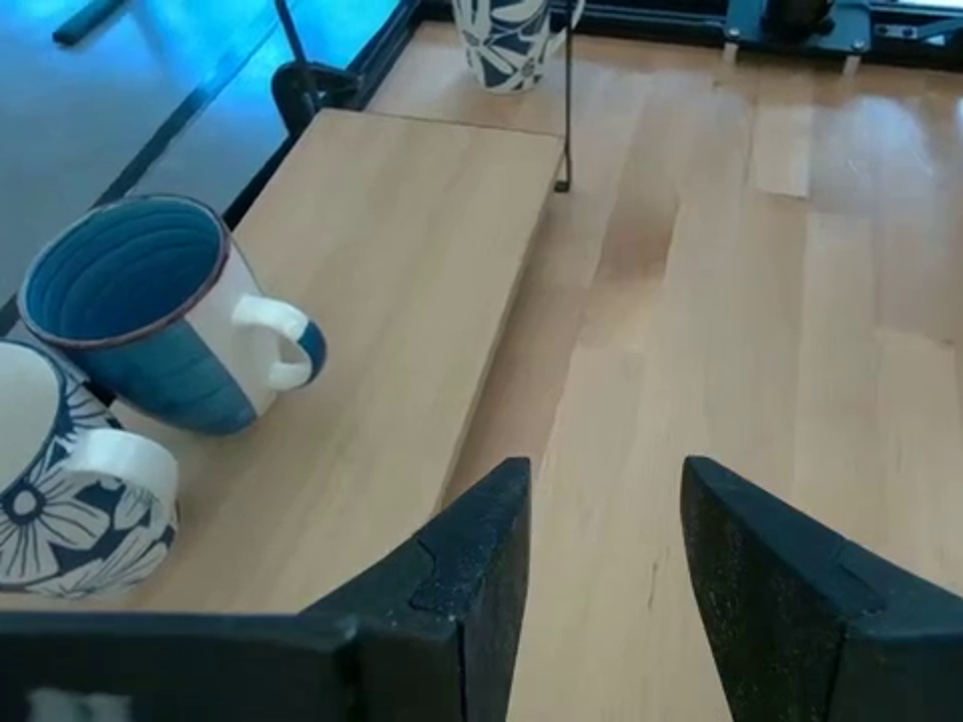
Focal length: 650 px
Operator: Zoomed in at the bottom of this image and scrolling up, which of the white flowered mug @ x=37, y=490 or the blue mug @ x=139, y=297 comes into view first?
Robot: the white flowered mug
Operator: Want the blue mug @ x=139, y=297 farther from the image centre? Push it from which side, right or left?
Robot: right
